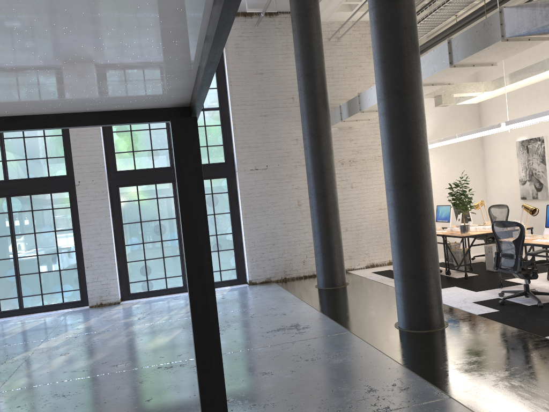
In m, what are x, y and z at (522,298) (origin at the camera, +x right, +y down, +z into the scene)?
(3.32, 1.14, 6.36)

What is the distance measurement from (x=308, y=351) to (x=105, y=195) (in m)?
5.48

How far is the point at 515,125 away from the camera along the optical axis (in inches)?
294

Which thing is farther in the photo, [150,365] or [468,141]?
[468,141]

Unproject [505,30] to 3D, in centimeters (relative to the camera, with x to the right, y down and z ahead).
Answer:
(227, -180, 468)

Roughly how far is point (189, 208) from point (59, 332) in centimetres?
540

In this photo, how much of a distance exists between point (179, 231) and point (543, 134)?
722cm

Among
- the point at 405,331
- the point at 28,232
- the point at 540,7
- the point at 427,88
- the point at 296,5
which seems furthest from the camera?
the point at 28,232

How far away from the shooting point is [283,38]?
31.6 feet

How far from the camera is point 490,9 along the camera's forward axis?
801 centimetres

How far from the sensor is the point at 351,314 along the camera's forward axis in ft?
21.2

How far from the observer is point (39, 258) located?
8.92 metres

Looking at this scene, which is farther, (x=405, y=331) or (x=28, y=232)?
(x=28, y=232)

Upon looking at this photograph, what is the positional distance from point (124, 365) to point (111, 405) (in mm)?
1126

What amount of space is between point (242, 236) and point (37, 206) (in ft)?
12.8

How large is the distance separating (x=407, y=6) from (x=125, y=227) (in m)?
6.45

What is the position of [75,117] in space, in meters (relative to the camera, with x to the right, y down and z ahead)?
(-1.18, -0.57, 2.82)

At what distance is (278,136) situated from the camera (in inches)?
379

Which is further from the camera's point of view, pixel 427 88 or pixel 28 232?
pixel 28 232

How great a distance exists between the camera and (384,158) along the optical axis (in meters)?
5.54

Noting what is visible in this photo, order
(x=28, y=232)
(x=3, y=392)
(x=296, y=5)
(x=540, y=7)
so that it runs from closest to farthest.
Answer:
1. (x=540, y=7)
2. (x=3, y=392)
3. (x=296, y=5)
4. (x=28, y=232)

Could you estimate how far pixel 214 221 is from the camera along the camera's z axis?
31.7 feet

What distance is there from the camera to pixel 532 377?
3876 millimetres
